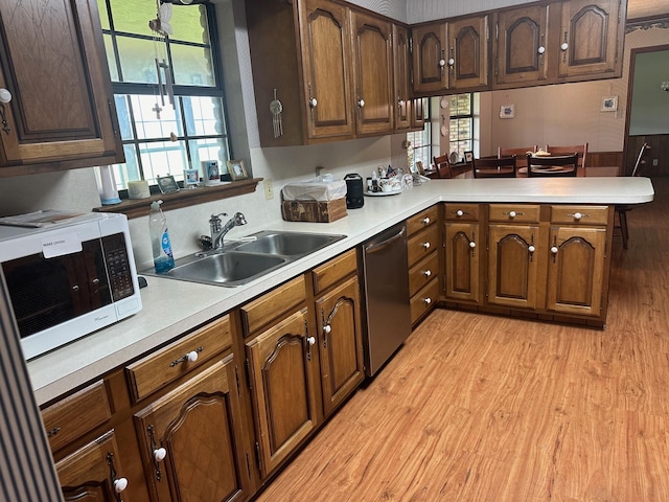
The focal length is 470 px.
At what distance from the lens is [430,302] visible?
3234mm

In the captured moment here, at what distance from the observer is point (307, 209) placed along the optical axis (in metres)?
2.62

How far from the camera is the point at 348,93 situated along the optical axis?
8.95 feet

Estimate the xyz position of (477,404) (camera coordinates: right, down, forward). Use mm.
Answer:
(701, 753, 2316)

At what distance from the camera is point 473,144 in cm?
757

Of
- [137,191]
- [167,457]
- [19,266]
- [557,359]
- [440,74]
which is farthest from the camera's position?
[440,74]

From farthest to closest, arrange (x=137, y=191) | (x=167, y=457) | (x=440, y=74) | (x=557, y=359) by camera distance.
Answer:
(x=440, y=74) → (x=557, y=359) → (x=137, y=191) → (x=167, y=457)

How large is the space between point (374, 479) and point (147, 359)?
109cm

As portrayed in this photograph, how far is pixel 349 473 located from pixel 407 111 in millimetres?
2554

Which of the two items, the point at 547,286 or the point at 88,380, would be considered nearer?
the point at 88,380

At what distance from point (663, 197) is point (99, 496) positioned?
8.28 m

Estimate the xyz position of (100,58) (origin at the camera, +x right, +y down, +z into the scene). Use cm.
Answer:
(-68, -56, 137)

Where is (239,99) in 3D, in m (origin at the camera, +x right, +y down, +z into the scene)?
(-0.49, -0.78, 2.44)

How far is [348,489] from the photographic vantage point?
1833 mm

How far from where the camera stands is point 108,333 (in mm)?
1293

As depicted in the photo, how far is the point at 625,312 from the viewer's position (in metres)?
3.24

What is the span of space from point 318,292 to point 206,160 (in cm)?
95

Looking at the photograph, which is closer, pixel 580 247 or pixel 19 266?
pixel 19 266

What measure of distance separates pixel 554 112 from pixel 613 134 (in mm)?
901

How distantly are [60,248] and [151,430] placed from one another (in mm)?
550

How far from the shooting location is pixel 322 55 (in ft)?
8.16

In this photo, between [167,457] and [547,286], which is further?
[547,286]

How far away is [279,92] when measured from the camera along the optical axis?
2.43m
